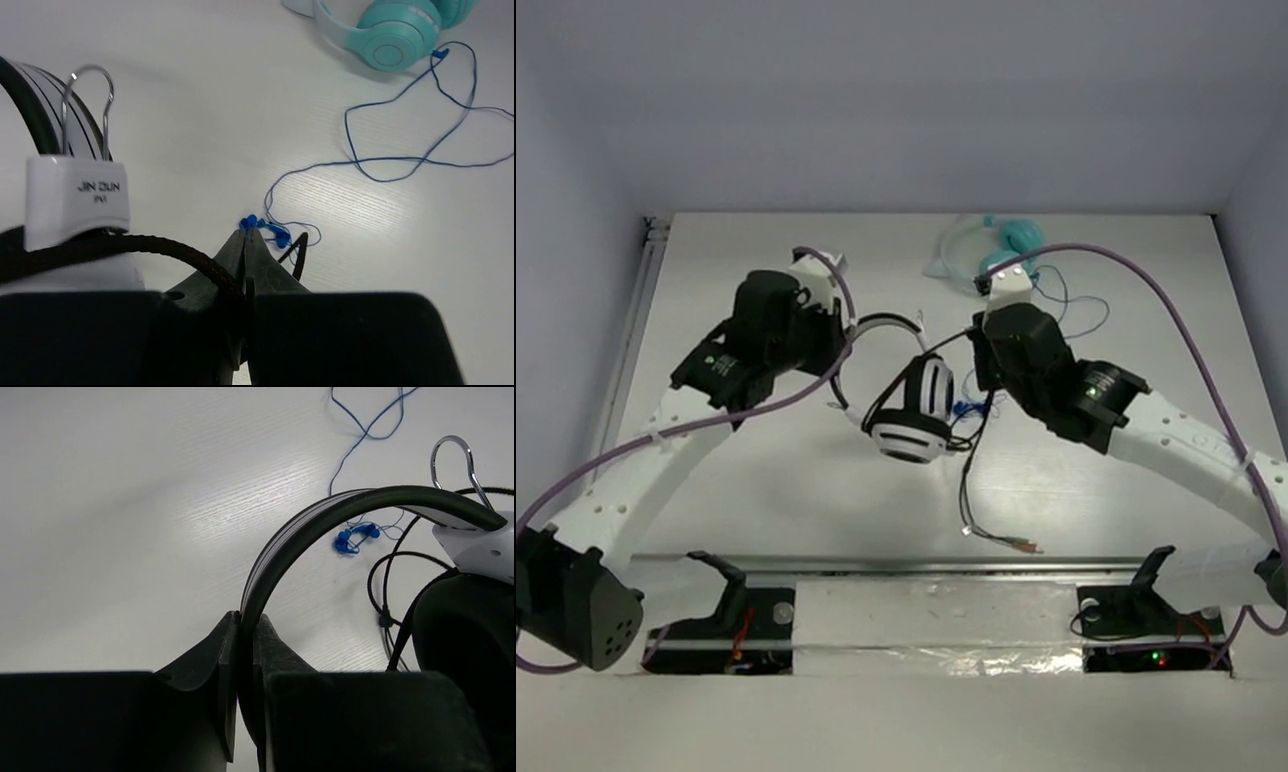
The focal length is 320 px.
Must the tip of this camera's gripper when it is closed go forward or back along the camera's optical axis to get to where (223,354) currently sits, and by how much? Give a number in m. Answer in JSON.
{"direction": "back", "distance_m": 0.091}

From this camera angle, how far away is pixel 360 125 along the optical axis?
0.384m

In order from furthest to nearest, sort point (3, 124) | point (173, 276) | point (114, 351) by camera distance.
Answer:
1. point (3, 124)
2. point (173, 276)
3. point (114, 351)

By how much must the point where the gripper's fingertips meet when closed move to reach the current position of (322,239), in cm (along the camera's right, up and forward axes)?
(7.7, -3.1, 21.0)

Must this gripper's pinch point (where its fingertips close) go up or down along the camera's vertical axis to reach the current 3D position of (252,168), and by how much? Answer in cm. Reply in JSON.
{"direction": "up", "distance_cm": 5.0}

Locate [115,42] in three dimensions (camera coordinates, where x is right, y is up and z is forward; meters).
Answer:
(-0.182, 0.194, 0.401)

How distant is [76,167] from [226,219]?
24.7cm

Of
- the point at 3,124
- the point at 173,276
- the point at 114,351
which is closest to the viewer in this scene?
the point at 114,351

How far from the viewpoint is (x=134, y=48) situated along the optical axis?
40.0 centimetres

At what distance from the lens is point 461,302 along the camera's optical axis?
1.141ft

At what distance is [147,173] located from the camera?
370 mm

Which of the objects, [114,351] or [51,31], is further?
[51,31]

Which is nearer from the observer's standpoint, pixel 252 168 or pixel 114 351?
pixel 114 351

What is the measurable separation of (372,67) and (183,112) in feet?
0.797

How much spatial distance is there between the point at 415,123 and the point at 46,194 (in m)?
0.393

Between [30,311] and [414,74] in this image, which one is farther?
[414,74]

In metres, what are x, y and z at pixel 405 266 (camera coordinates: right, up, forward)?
(0.165, -0.081, 0.354)

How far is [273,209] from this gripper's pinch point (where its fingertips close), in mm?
216

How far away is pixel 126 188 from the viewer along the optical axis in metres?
0.144

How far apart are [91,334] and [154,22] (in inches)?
18.12

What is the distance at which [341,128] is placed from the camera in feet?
1.257

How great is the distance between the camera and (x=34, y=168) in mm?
112

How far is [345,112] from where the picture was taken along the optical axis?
0.386m

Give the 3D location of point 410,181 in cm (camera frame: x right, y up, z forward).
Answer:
(17.8, 1.6, 37.2)

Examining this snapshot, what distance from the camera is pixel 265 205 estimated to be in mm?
365

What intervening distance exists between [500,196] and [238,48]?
14.35 inches

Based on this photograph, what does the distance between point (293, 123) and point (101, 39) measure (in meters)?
0.268
